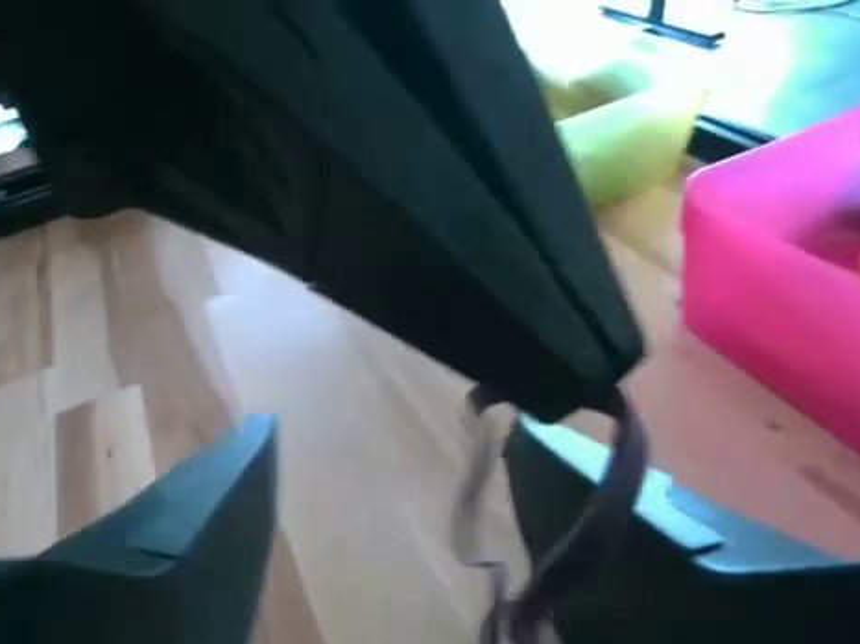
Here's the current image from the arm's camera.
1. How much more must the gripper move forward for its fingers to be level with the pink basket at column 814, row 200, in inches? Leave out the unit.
7.4
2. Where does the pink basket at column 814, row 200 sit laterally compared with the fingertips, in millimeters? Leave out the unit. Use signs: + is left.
-210
